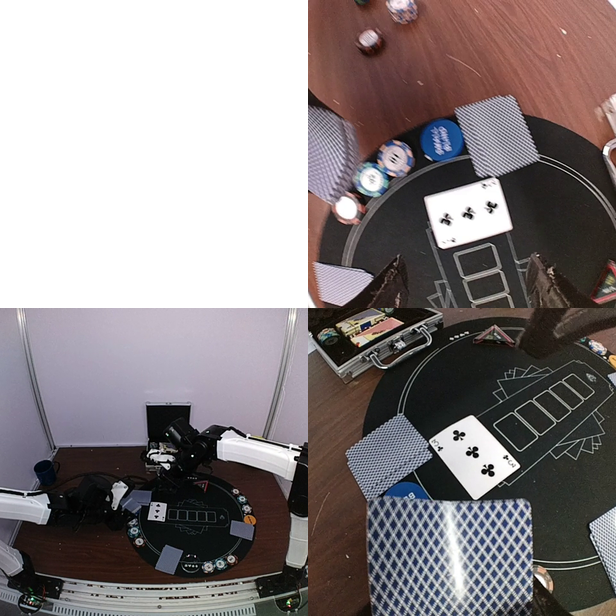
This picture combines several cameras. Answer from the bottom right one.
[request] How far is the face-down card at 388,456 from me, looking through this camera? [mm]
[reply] The depth is 231 millimeters.
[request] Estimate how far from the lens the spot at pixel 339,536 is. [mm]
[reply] About 195 millimeters from the camera.
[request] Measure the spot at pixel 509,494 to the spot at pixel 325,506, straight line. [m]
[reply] About 0.204 meters, straight-line.
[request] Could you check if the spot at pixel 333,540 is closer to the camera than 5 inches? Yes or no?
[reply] No
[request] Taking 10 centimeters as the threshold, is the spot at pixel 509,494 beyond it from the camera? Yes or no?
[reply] Yes
